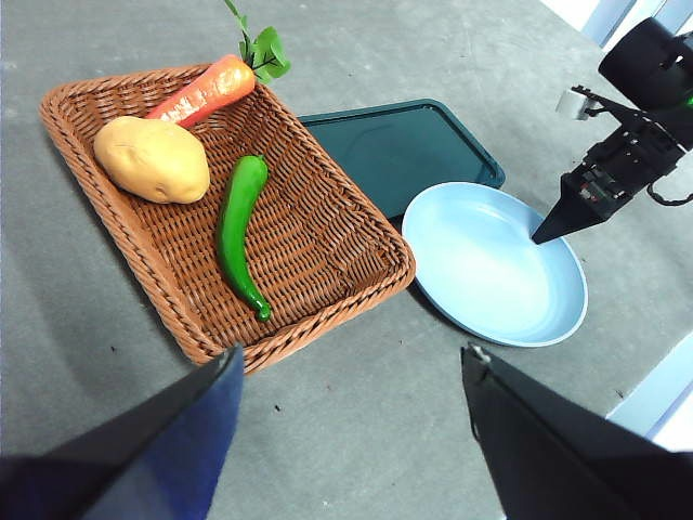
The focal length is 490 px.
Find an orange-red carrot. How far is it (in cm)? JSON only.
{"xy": [204, 91], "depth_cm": 44.3}
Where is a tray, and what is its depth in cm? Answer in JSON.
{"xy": [403, 146], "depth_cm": 58.7}
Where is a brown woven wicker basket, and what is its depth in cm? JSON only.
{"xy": [336, 250], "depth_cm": 43.7}
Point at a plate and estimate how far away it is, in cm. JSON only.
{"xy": [486, 271], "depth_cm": 50.5}
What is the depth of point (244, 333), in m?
0.372
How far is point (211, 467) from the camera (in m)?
0.107
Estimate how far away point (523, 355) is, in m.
0.455
